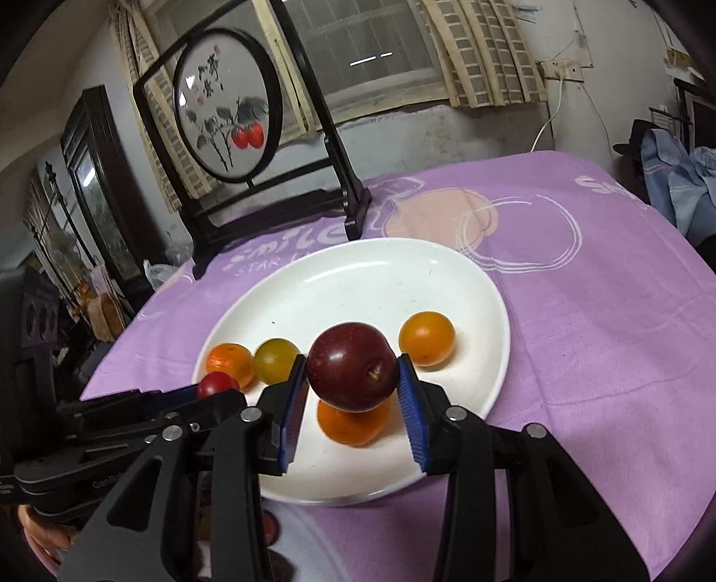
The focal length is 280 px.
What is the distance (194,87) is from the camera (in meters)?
0.317

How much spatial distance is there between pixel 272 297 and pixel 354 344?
0.646 feet

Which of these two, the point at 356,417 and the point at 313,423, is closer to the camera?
the point at 356,417

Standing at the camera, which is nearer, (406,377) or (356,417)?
(406,377)

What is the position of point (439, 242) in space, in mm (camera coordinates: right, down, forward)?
(93, -55, 288)

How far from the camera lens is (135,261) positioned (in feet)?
3.905

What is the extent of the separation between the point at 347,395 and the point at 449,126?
3.241 feet

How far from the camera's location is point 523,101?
1.842 feet

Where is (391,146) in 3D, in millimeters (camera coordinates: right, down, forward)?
(135, -530, 892)

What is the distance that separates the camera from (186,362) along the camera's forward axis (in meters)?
0.277

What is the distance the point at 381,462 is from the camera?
0.134 meters

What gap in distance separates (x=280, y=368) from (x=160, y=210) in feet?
5.122

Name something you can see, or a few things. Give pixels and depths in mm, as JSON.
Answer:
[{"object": "dark red plum", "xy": [352, 366], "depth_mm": 105}]

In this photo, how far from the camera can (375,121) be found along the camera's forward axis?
84.2 centimetres

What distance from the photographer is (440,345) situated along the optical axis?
163 millimetres

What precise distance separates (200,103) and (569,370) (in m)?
0.593

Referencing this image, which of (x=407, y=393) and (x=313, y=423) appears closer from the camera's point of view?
(x=407, y=393)

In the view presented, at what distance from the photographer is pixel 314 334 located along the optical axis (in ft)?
0.802
